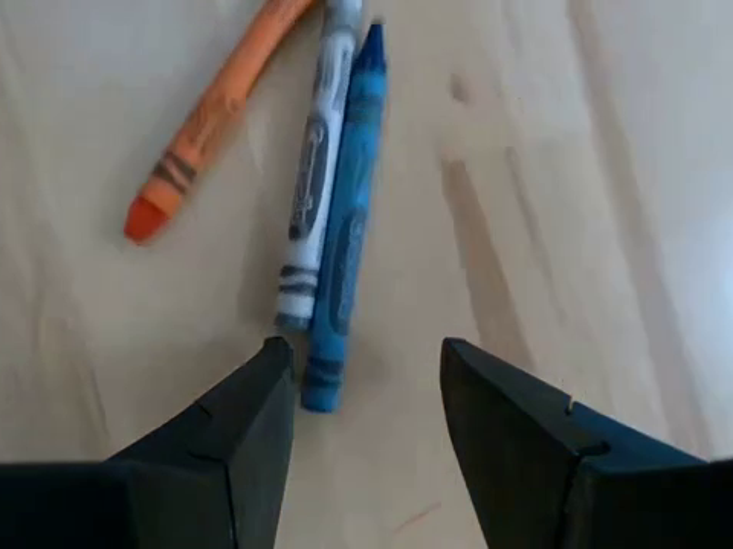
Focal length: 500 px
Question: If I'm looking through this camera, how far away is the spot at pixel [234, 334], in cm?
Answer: Around 11.2 cm

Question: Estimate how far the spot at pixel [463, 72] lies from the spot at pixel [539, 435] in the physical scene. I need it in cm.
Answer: Around 9.1 cm

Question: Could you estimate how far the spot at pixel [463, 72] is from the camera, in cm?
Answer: Around 12.4 cm

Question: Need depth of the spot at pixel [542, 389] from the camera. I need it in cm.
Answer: Around 8.1 cm

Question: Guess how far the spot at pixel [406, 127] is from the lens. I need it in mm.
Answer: Around 121 mm

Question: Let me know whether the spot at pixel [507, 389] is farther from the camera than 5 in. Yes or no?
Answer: No

